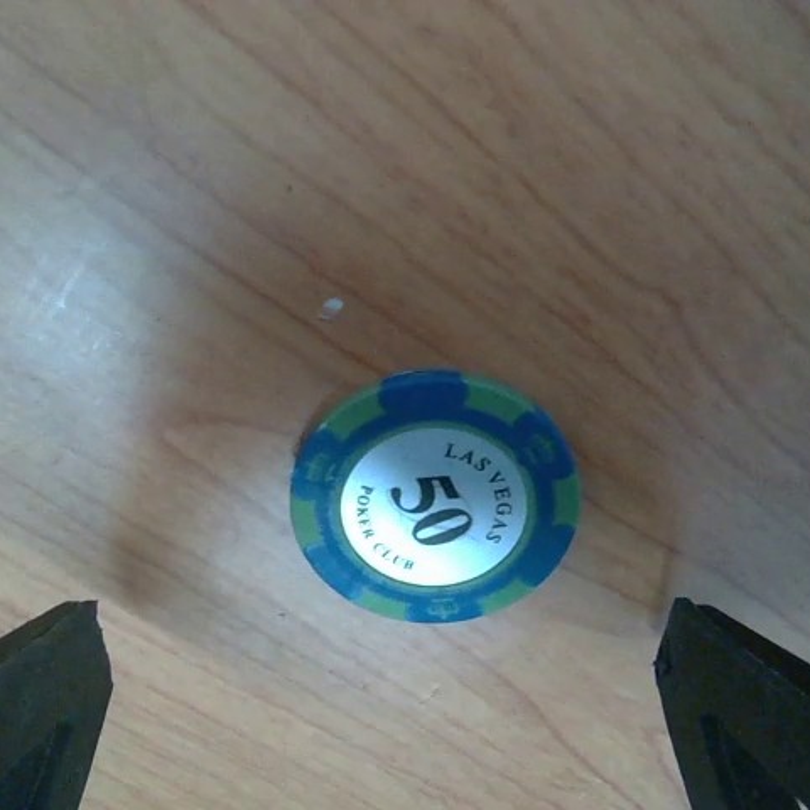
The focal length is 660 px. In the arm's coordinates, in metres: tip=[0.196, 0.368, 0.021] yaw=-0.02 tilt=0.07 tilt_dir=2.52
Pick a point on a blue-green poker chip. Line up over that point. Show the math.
Blue-green poker chip: pixel (434, 488)
Where the gripper would land: (386, 618)
Gap right in the picture: about 0.007 m
Gap up in the picture: about 0.022 m
Picture right, in the arm's axes = (cos(yaw), sin(yaw)) = (cos(-0.02), sin(-0.02)) = (1.000, -0.020)
Picture up, in the arm's axes = (-sin(yaw), cos(yaw)) = (0.020, 1.000)
Move = gap right * picture right + gap up * picture up = 0.007 * (1.000, -0.020) + 0.022 * (0.020, 1.000) = (0.007, 0.022) m
Target = tip + move = (0.196, 0.368) + (0.007, 0.022) = (0.203, 0.390) m
Length of the move = sqrt(0.007^2 + 0.022^2) = 0.023 m
Lined up already (within 0.02 m)? 0.023 >= 0.02, so no
